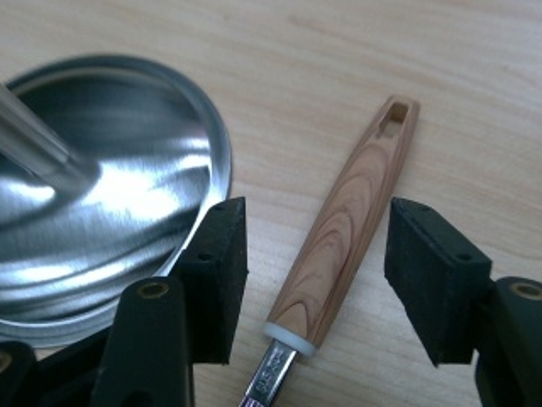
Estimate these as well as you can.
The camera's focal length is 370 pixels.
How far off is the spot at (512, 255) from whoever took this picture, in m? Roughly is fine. About 0.15 meters from the camera.
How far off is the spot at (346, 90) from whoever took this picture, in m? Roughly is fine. About 0.19 meters from the camera.
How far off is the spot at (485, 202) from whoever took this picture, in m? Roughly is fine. About 0.16 meters from the camera.
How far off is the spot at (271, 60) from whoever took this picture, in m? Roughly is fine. About 0.20 meters from the camera.
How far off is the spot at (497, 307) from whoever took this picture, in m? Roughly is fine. About 0.06 meters from the camera.
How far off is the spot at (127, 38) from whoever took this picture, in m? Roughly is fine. About 0.21 meters from the camera.
